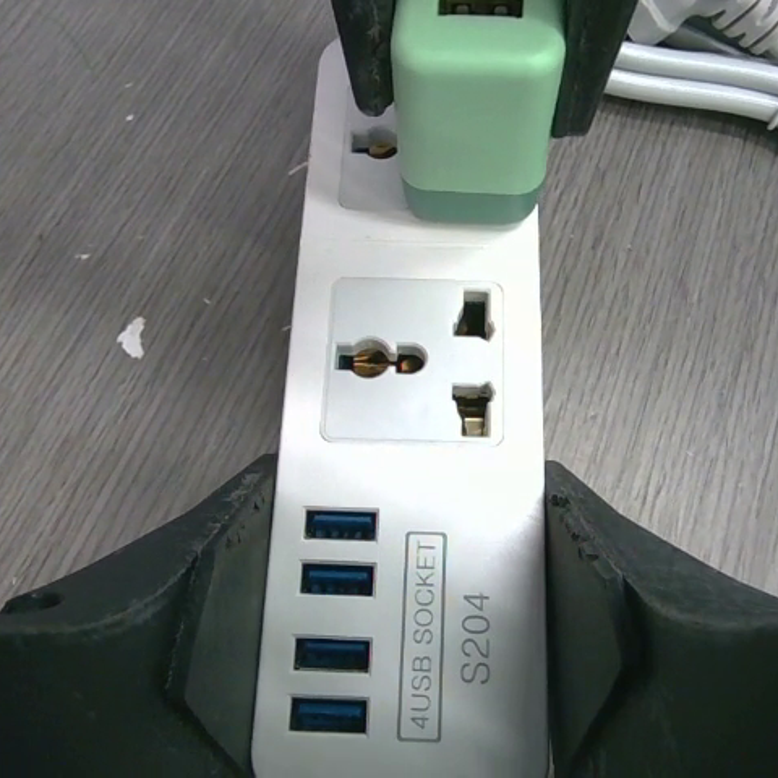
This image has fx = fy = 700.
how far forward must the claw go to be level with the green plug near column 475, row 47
2.0cm
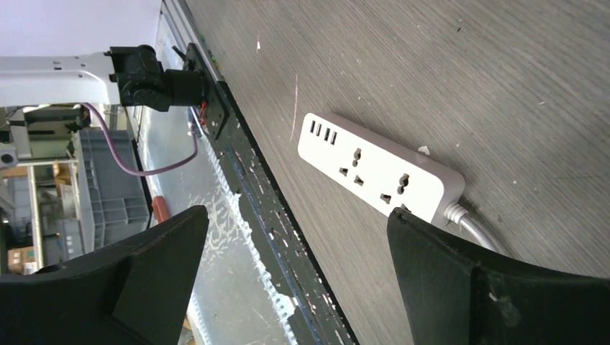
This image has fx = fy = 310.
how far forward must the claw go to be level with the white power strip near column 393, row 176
7.3cm
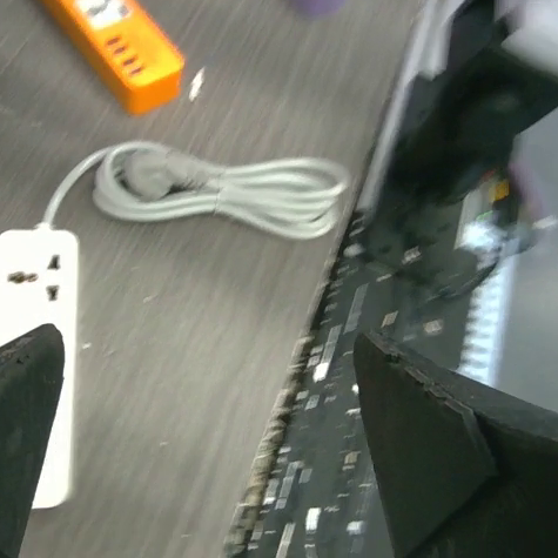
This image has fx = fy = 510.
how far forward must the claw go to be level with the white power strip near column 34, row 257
12.4cm
